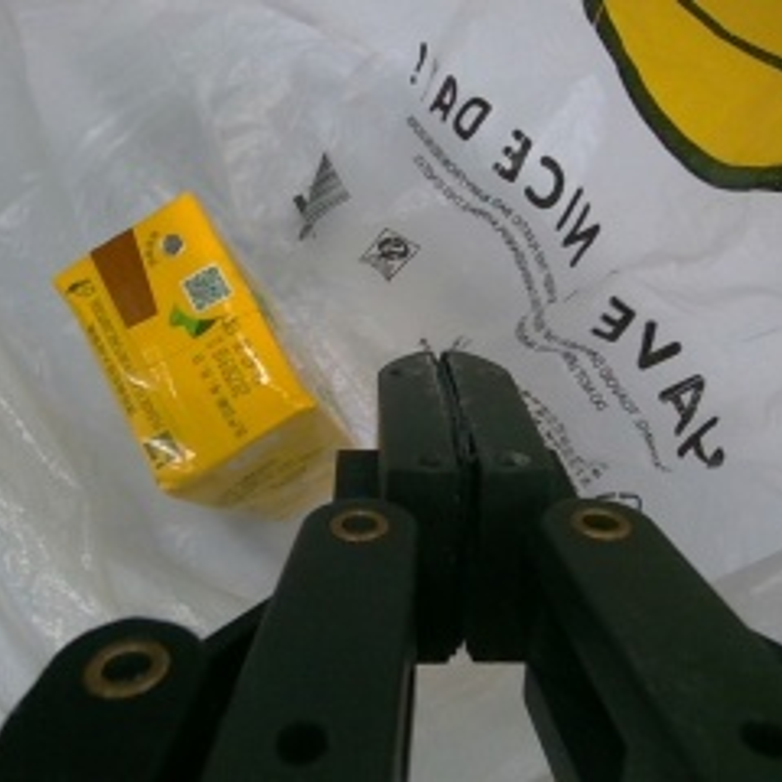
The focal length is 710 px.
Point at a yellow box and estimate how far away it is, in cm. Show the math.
Location: (236, 431)
Edges: (129, 421), (273, 332)
Size in the image = √((273 - 129)² + (421 - 332)²) = 169 px
Real size ≈ 3.8 cm
Depth = focal length × real size / size in the image = 710 × 3.8 / 169 = 16.0 cm
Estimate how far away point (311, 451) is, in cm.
18.8
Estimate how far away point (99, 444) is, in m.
0.27
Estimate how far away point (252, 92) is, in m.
0.30
